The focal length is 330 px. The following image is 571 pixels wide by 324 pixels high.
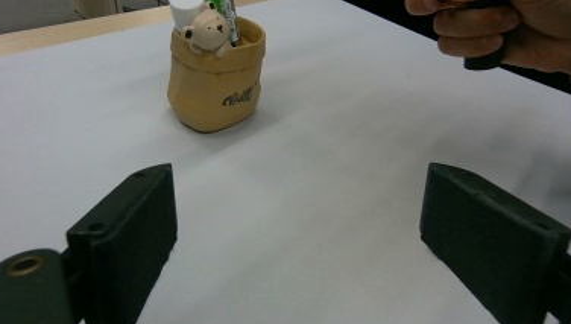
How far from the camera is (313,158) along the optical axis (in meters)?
0.290

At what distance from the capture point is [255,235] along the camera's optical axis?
0.736 ft

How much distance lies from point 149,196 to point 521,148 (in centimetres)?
40.0

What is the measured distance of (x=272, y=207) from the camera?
244 millimetres

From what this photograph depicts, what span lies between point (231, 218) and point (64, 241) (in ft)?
0.340

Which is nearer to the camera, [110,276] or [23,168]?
[110,276]

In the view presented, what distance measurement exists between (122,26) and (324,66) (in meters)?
0.287

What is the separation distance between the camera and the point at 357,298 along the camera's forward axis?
0.205 m

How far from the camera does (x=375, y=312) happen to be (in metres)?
0.201

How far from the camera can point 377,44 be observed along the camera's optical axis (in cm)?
49.8

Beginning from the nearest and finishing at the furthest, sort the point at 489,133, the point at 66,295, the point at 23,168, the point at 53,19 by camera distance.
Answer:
the point at 66,295 → the point at 23,168 → the point at 489,133 → the point at 53,19

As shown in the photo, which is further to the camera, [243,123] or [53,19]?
[53,19]

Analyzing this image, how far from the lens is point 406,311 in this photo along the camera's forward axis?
20.5 cm

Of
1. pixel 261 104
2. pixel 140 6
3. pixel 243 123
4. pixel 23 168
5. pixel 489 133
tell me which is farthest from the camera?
pixel 140 6

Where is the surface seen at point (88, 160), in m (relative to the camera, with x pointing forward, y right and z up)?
(0.245, -0.150, 0.001)

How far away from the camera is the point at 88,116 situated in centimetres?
27.9

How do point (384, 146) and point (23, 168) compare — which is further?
point (384, 146)

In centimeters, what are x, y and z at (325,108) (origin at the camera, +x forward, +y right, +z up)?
(35.0, 4.2, 5.6)

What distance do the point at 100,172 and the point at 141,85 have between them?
12.1 centimetres

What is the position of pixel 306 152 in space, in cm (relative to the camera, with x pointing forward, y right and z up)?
(29.4, 1.8, 0.8)

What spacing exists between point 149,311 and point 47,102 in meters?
0.219

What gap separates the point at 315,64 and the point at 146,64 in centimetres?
20.2

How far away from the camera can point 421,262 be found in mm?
232
